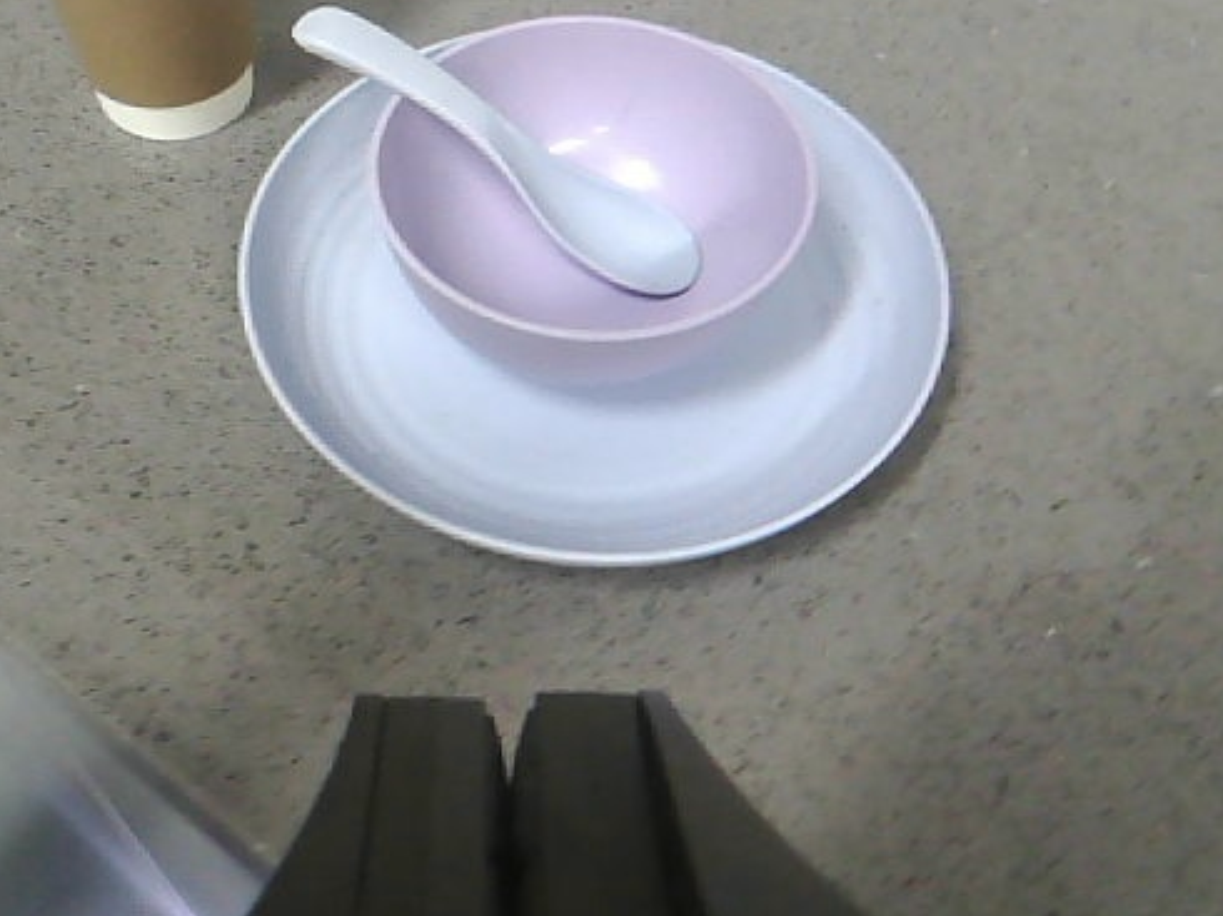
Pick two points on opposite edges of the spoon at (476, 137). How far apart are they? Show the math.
Actual size ≈ 14.8 cm
Opposite edges: (299, 17), (689, 283)
Size in pixels = √((689 − 299)² + (283 − 17)²) = 472 px
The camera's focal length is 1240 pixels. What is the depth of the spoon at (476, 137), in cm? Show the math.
Depth = focal length × actual size / size in pixels = 1240 × 14.8 / 472 = 38.9 cm
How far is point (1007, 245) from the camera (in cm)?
44.4
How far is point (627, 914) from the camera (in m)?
0.084
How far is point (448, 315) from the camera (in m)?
0.365
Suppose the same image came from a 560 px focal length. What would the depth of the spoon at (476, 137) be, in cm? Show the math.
Depth = focal length × actual size / size in pixels = 560 × 14.8 / 472 = 17.6 cm
